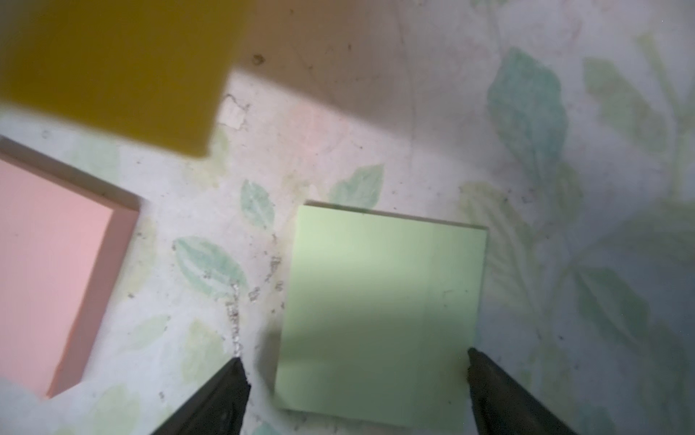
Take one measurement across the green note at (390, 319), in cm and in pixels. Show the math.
Real size ≈ 8.0 cm
Edge pixels: (286, 306), (474, 331)
Size in the image = sqrt((474 - 286)^2 + (331 - 306)^2) = 190 px
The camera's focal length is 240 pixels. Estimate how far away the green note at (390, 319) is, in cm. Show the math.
Distance = focal length * real size / size in the image = 240 * 8.0 / 190 = 10.1 cm
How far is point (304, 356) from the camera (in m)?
0.10
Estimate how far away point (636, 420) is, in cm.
9.8
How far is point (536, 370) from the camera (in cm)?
10.0
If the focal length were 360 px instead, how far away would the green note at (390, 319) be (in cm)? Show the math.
Distance = focal length * real size / size in the image = 360 * 8.0 / 190 = 15.2 cm
